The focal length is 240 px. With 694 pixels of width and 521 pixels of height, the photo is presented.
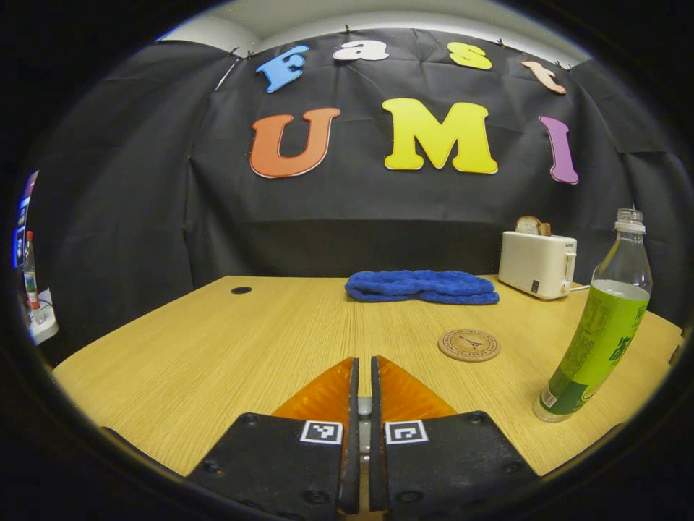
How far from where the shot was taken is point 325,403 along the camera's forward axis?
89 mm

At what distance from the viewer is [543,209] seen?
0.48m

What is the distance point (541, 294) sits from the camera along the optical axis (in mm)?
357

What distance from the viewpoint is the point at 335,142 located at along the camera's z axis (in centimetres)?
60.4

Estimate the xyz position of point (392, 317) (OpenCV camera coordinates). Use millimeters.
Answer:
(76, 108, 370)

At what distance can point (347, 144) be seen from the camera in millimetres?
597

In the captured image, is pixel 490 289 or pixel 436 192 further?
pixel 436 192

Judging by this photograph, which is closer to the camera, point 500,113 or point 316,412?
point 316,412

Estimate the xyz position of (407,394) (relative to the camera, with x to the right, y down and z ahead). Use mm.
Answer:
(29, 75, 94)

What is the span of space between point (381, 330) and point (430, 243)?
0.34m

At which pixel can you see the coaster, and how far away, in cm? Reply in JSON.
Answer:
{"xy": [468, 346], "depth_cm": 25.0}

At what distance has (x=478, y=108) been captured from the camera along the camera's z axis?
1.586ft

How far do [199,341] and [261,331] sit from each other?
0.10 m

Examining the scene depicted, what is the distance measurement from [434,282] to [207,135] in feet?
3.12

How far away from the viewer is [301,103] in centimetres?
62.4

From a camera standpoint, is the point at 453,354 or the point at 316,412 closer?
the point at 316,412

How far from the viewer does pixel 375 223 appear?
588 mm

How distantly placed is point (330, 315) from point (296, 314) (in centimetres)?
6.0
